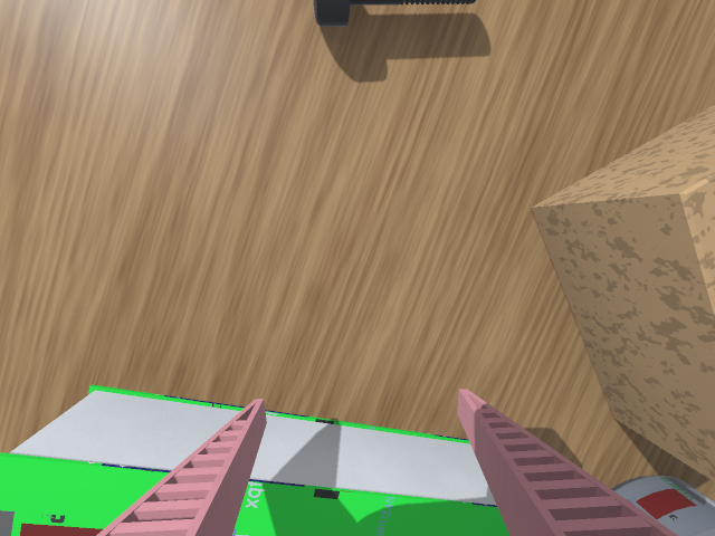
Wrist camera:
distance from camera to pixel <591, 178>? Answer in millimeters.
About 123 mm from the camera.
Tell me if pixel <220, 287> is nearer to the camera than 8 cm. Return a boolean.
False
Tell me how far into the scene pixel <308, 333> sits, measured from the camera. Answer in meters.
It's 0.123 m away.
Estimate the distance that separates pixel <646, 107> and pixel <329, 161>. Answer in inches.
I'd say 5.7 in.
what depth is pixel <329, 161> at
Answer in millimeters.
I'd estimate 114 mm.
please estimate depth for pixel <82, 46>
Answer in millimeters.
Pixel <82, 46> sits about 98 mm away.
